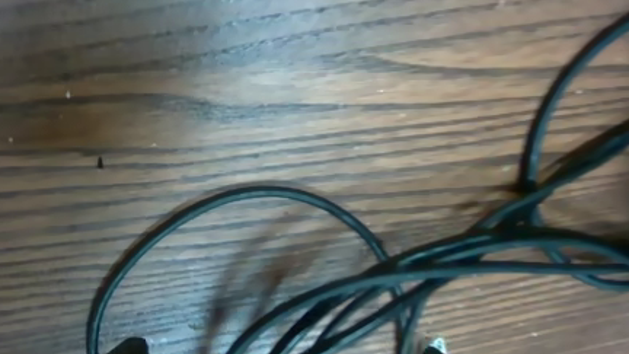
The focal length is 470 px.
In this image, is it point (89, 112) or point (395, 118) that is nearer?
point (89, 112)

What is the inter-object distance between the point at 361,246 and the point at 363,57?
6.3 cm

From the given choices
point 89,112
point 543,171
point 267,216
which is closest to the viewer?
point 89,112

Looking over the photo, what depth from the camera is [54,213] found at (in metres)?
0.131

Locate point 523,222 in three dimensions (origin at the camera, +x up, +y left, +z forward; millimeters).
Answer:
(-17, -78, 181)

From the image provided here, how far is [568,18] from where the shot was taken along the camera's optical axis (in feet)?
0.549

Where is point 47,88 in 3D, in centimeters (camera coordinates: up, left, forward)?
(2.4, 7.2, 12.3)

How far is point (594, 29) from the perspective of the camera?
172 millimetres

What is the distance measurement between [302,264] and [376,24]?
0.262ft

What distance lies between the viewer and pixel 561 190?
7.26 inches

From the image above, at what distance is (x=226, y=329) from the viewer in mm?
156

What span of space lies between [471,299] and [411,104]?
0.081m

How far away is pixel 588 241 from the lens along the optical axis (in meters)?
0.185

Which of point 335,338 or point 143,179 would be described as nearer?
point 143,179

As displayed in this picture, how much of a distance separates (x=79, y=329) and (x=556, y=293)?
0.595 ft

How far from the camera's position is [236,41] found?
136 mm

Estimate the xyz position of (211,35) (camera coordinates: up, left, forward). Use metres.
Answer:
(0.040, 0.029, 0.133)

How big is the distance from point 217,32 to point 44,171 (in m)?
0.062

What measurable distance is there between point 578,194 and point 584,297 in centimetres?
4.8

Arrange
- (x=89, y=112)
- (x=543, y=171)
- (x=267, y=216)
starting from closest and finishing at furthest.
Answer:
(x=89, y=112) → (x=267, y=216) → (x=543, y=171)

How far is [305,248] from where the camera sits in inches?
6.19

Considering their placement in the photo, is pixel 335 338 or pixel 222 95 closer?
pixel 222 95

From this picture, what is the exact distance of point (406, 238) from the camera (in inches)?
6.63
